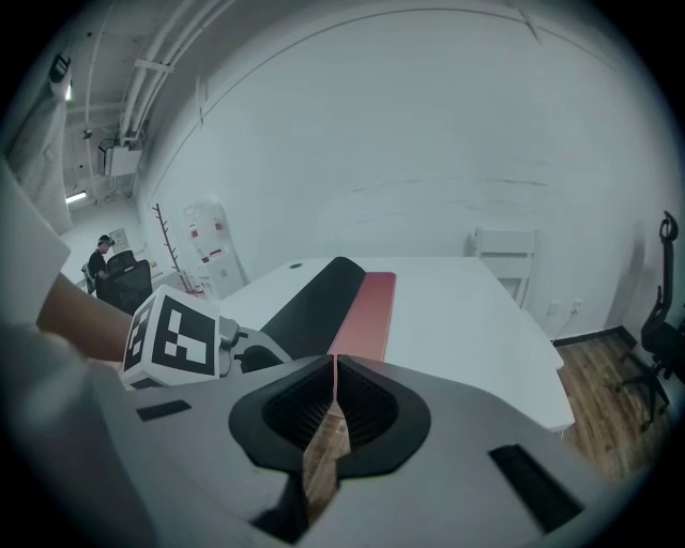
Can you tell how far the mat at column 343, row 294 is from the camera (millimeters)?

442 mm

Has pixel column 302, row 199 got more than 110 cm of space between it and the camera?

no

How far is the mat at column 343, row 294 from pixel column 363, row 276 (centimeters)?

12.8 cm

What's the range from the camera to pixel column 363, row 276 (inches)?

21.1 in

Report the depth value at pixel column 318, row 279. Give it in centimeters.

54.9 cm

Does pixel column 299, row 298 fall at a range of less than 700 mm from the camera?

yes

